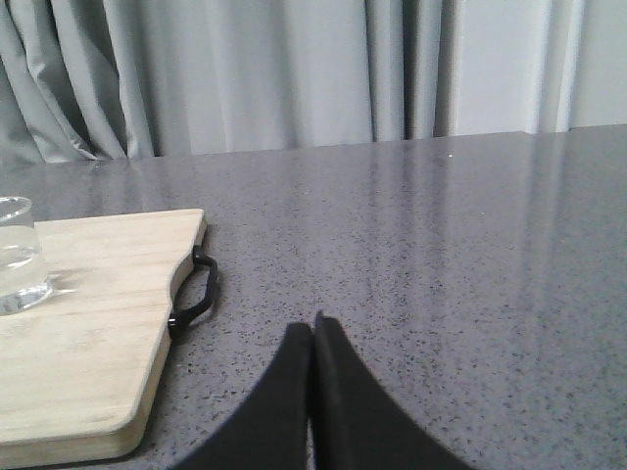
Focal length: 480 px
Compute the depth of the black handle at [197, 292] in camera coordinates. Report lengths in centimeters. A rough figure will do. Tell me briefly. Answer: Approximately 34 centimetres.
Give an estimate of the distance between the spot at [378, 310] and the spot at [489, 71]. Report lengths in centimeters. A rough figure will do. Tell me briefly. Answer: About 56 centimetres, straight-line.
Which has the lower depth value, the spot at [227, 318] or the spot at [173, 98]? Tell me briefly. Answer: the spot at [227, 318]
Is it the case that the spot at [579, 444] lies farther from the camera than the spot at [378, 310]? Answer: no
What is the direct line distance between the spot at [431, 93] and the black handle at [197, 292]? Report lengths in centimeters. A rough figure will do. Answer in a sentence. Answer: The distance is about 55 centimetres.
